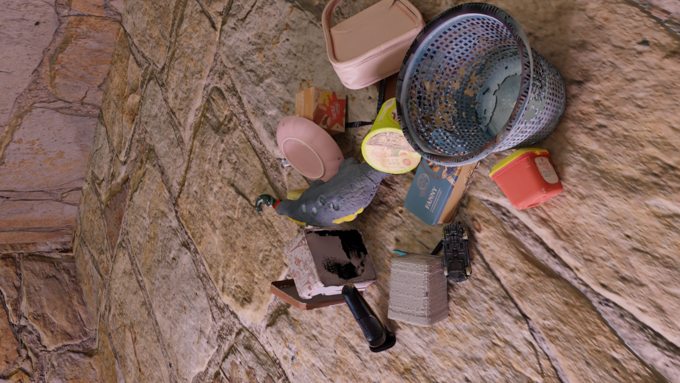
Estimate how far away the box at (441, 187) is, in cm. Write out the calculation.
Endpoints: (405, 207), (478, 162)
Actual span ≈ 15.9 cm
Span in the image = √((478 − 405)² + (207 − 162)²) = 86 px
Focal length ≈ 490 px
Depth = focal length × actual span / span in the image = 490 × 15.9 / 86 = 90.6 cm
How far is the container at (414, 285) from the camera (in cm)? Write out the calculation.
Endpoints: (419, 253), (419, 326)
Actual span ≈ 13.4 cm
Span in the image = 326 − 253 = 73 px
Depth = focal length × actual span / span in the image = 490 × 13.4 / 73 = 89.9 cm
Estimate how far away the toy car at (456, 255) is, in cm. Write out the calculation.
Endpoints: (453, 223), (459, 282)
Actual span ≈ 10.8 cm
Span in the image = √((459 − 453)² + (282 − 223)²) = 59 px
Depth = focal length × actual span / span in the image = 490 × 10.8 / 59 = 89.7 cm
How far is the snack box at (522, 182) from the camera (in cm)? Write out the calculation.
Endpoints: (493, 180), (547, 151)
Actual span ≈ 9.6 cm
Span in the image = √((547 − 493)² + (180 − 151)²) = 61 px
Depth = focal length × actual span / span in the image = 490 × 9.6 / 61 = 77.1 cm
